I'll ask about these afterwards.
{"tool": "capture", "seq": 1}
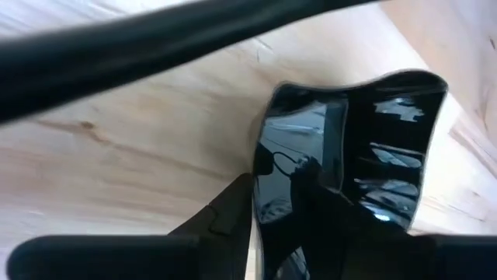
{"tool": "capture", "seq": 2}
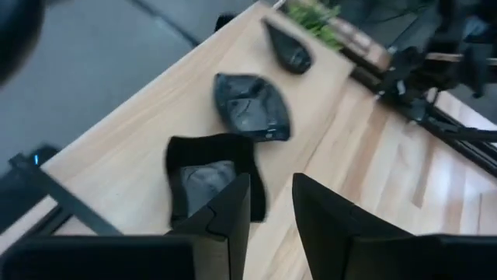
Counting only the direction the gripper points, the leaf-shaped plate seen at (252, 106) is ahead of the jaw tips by 7.4 inches.
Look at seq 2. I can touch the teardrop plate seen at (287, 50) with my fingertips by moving 1.6 inches to the right, 2.2 inches up and 10.9 inches forward.
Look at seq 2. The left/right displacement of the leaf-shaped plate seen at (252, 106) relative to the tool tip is 0.3 inches to the left.
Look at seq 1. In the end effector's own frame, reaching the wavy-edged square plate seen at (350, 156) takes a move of 1.5 inches to the right, 0.4 inches up and 0.5 inches forward.
